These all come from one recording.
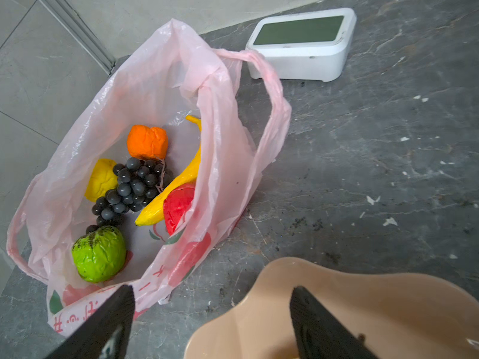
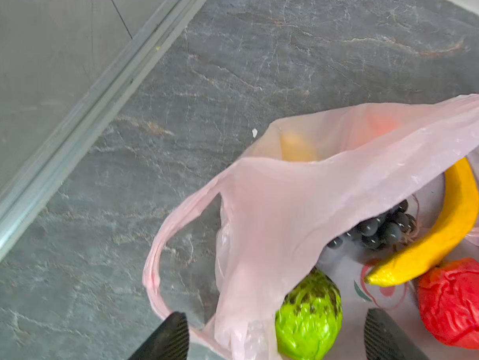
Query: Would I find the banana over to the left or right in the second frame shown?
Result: right
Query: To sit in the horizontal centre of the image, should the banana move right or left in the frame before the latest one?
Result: right
